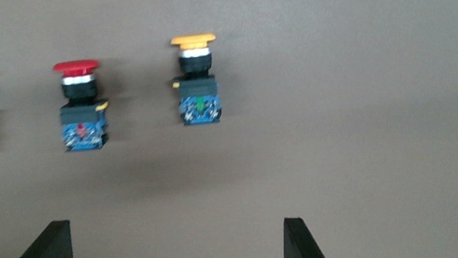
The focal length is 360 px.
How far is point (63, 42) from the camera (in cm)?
33.2
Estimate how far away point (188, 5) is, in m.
0.332
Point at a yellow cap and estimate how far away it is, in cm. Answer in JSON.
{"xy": [187, 41], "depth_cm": 30.9}
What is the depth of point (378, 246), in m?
0.369
